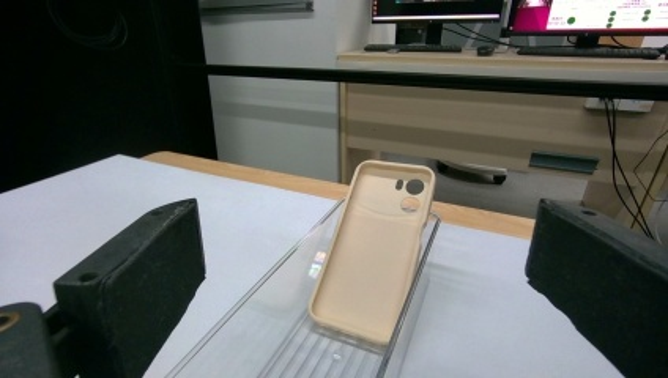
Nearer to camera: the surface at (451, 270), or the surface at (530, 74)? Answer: The surface at (451, 270)
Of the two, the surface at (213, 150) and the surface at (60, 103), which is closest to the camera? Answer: The surface at (60, 103)
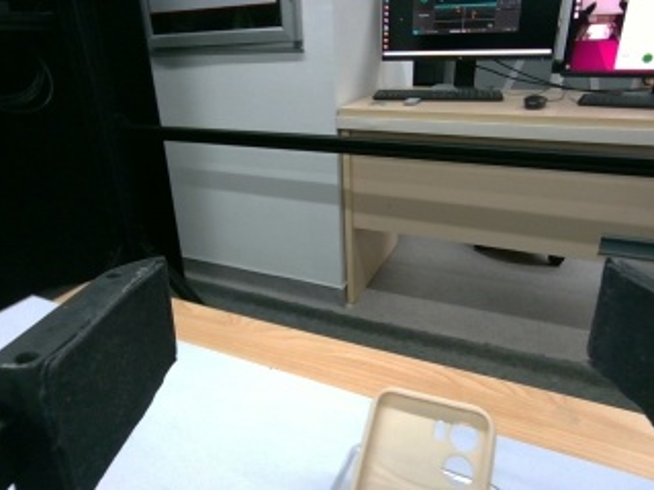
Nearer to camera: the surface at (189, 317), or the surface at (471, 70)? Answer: The surface at (189, 317)
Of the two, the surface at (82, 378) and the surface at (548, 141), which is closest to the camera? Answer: The surface at (82, 378)
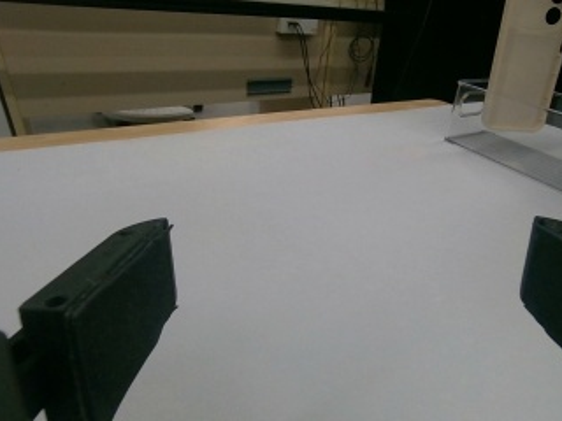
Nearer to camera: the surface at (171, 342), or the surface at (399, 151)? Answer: The surface at (171, 342)
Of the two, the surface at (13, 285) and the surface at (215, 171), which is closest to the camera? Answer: The surface at (13, 285)
